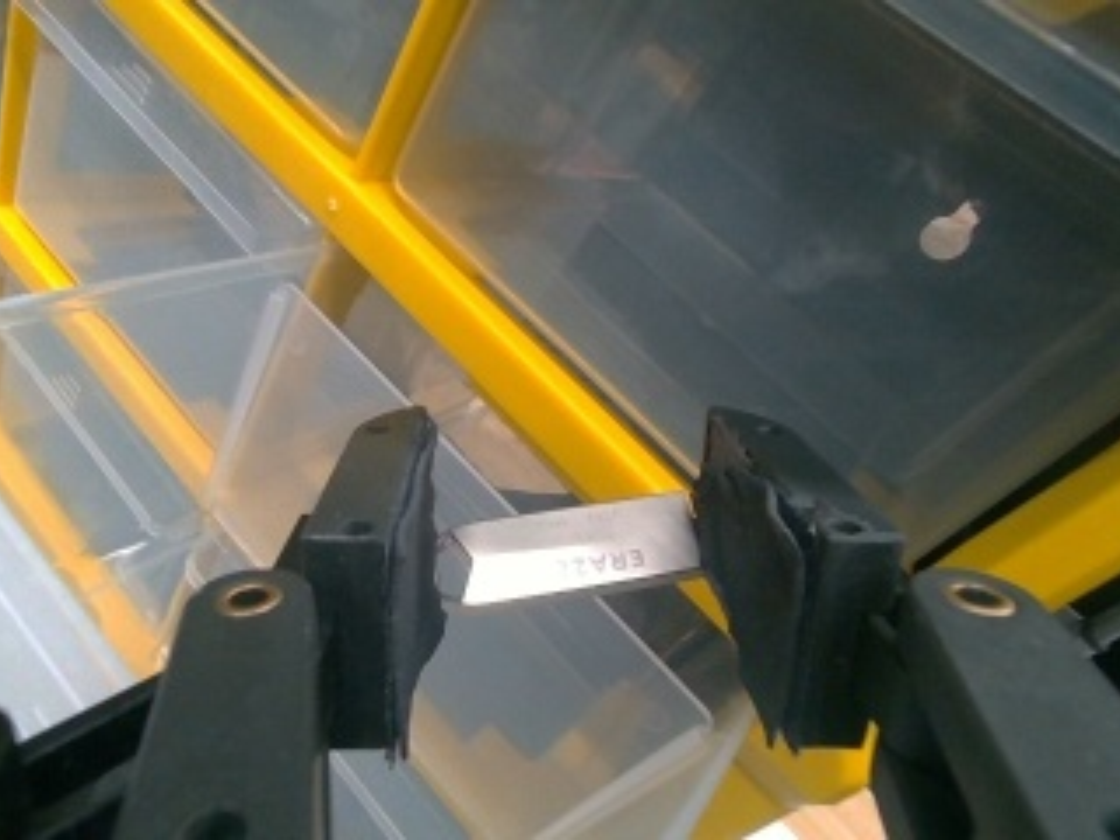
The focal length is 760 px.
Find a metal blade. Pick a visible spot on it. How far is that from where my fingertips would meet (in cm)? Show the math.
Where the fingertips would meet: at (562, 464), depth ≈ 11.2 cm
Metal blade: at (621, 544), depth ≈ 9.1 cm
Ahead = object depth − fingertip depth = 9.1 − 11.2 = -2.1 cm
Right of the fingertips ≈ 0.5 cm
Down from the fingertips ≈ 0.8 cm
Total distance = √(ahead² + right² + down²) = √((-2.1)² + 0.5² + 0.8²) = 2.3 cm
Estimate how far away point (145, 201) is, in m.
0.193
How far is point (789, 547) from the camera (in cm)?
7.4
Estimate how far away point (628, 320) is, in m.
0.127
